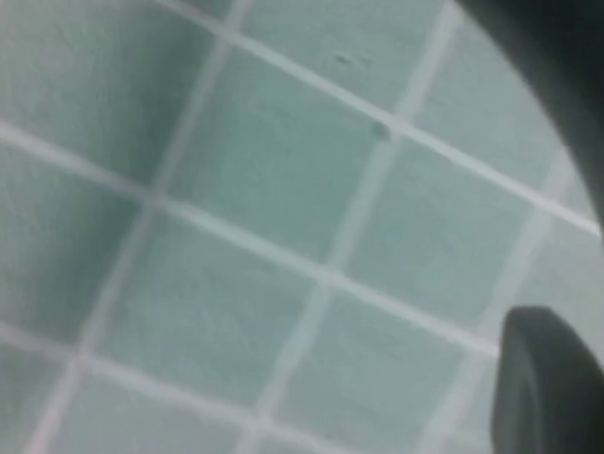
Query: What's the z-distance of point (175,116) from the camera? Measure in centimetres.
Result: 21.2 cm
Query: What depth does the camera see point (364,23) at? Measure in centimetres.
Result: 22.4 cm
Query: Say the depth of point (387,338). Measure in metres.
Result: 0.243 m
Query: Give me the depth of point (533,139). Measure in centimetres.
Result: 24.6 cm
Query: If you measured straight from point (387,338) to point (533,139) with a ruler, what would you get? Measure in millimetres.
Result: 65 mm
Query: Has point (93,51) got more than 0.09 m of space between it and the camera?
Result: yes
